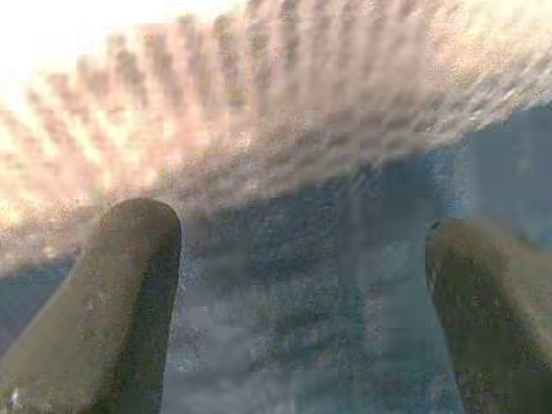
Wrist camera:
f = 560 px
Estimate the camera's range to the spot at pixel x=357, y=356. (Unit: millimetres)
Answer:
235 mm
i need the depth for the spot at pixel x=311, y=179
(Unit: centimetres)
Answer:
15.3 cm
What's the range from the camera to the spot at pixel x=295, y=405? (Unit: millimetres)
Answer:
251 mm
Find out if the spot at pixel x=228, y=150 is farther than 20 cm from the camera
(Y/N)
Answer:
N
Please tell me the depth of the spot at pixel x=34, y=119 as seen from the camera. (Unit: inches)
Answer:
4.4 in
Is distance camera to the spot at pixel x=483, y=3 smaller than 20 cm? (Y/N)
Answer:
Y
